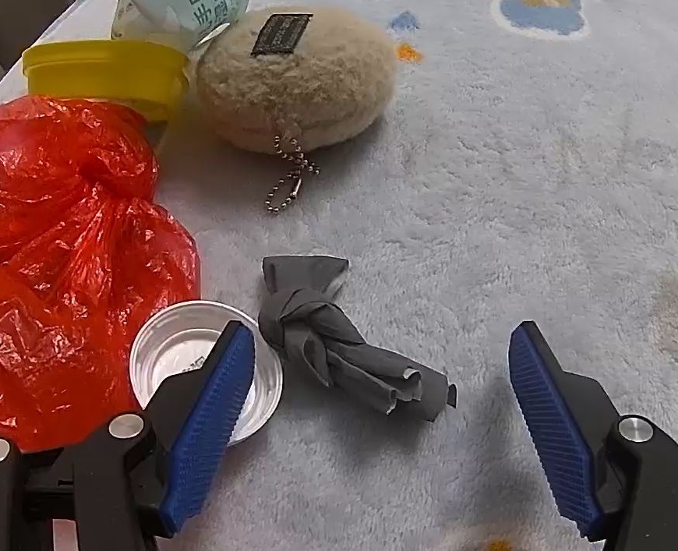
<question>What's the distance from my viewpoint to the spot at (390, 74)?</question>
<answer>15.7 centimeters.</answer>
<question>Which of the spot at (552, 193) and the spot at (404, 534) is at the front, depth-wise?</question>
<answer>The spot at (404, 534).</answer>
<question>Checking: how far is the spot at (451, 258) from my camera right now?</question>
<answer>14.7 centimeters.</answer>
<question>Work out how far the spot at (493, 180) is from the camera's viewpoint.</question>
<answer>15.9 centimeters.</answer>
<question>In this picture, how far from the camera is the spot at (647, 370)?</question>
<answer>11.8 centimeters.</answer>
<question>How much distance separates the camera from the spot at (492, 210)?</question>
<answer>15.3 centimeters.</answer>
<question>Between the spot at (492, 210) and the spot at (647, 370), what's the distance?</question>
<answer>7.3 centimeters.</answer>
